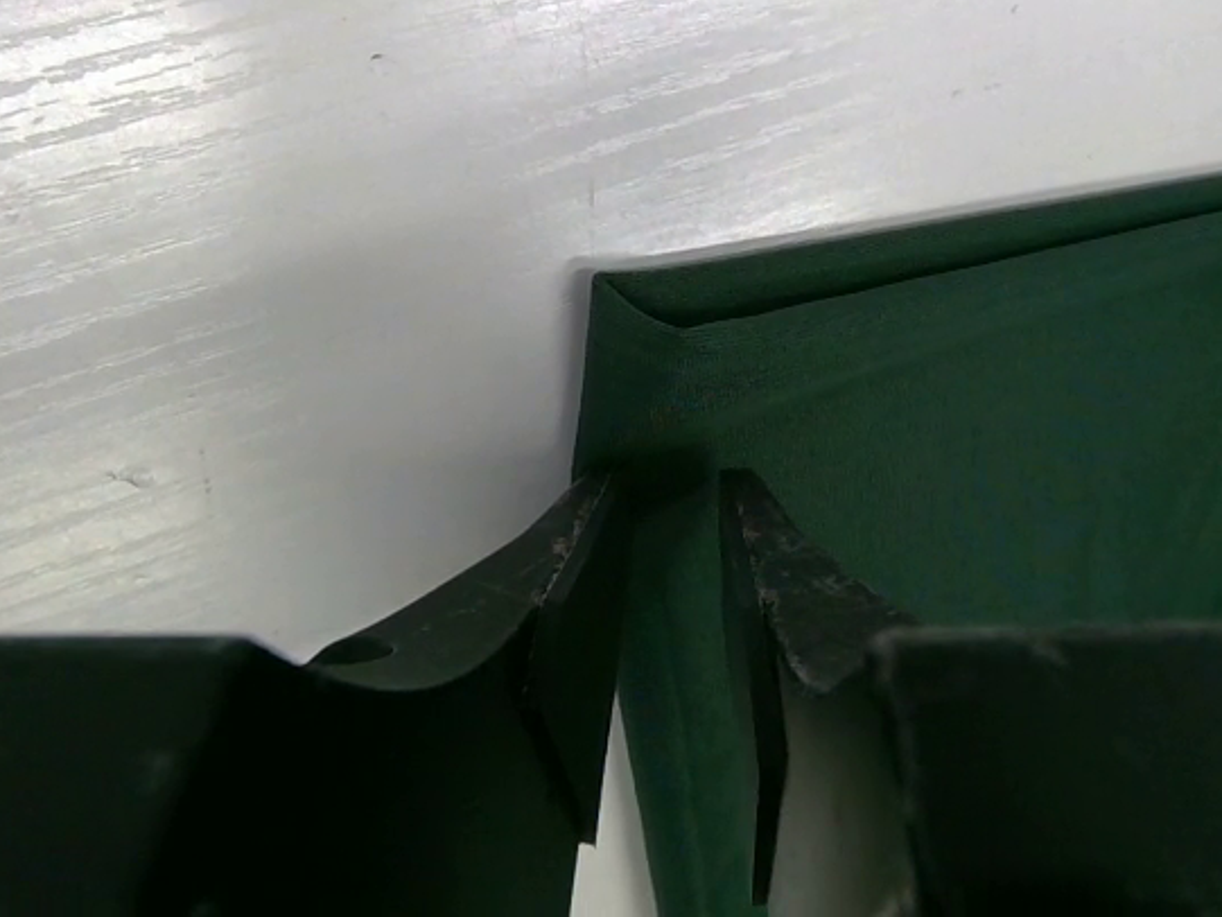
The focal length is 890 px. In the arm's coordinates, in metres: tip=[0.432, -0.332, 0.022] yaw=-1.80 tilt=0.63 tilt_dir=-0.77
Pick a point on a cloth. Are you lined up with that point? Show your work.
Cloth: pixel (1137, 403)
Spot straight below the gripper: (663, 475)
Error right in the image ≈ 0.110 m
Error up in the image ≈ -0.003 m
Image right, in the arm's axes = (cos(yaw), sin(yaw)) = (cos(-1.80), sin(-1.80)) = (-0.227, -0.974)
Image up, in the arm's axes = (-sin(yaw), cos(yaw)) = (0.974, -0.227)
Move = error right × image right + error up × image up = 0.110 × (-0.227, -0.974) + (-0.003) × (0.974, -0.227) = (-0.028, -0.106) m
New position = tip + move = (0.432, -0.332) + (-0.028, -0.106) = (0.404, -0.438) m
Distance to move = √((-0.028)² + (-0.106)²) = 0.110 m
Lined up (within 0.02 m)? 0.110 ≥ 0.02, so no
